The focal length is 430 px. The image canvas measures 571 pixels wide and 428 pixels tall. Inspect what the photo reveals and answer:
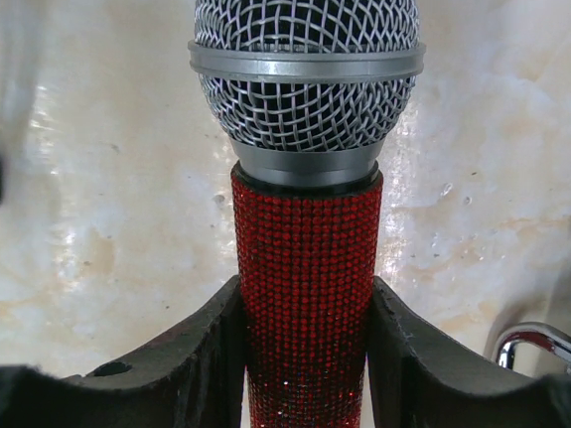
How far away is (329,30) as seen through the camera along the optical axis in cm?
7.7

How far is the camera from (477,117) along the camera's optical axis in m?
0.162

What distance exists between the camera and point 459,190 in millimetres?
171

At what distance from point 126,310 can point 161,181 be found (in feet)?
0.204

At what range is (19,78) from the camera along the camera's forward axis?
0.544ft

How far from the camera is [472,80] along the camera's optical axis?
158 millimetres

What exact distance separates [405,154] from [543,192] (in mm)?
61

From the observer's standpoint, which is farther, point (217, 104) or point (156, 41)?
point (156, 41)

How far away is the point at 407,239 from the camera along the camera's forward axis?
0.179 metres

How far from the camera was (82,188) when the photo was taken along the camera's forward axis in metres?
0.178

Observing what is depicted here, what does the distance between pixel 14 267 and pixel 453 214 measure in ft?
0.612

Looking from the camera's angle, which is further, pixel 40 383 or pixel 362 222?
pixel 362 222

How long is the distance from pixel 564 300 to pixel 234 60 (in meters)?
0.184

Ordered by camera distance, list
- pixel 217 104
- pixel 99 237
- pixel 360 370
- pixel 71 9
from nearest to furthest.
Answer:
pixel 217 104, pixel 360 370, pixel 71 9, pixel 99 237

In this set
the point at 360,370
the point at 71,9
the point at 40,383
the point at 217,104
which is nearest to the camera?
the point at 40,383

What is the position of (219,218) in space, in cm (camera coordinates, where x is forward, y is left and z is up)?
(17.9, 2.6, -0.2)

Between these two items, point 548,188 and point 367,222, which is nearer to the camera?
point 367,222

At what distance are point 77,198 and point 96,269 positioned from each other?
0.032 metres

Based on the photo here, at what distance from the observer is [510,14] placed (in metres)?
0.150

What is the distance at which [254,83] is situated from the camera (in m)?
0.082

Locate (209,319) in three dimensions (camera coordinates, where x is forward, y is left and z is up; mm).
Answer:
(102, 18, -25)

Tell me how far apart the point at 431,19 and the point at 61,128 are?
14.4cm

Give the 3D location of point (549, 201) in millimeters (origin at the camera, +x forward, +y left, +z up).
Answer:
(170, -111, 5)
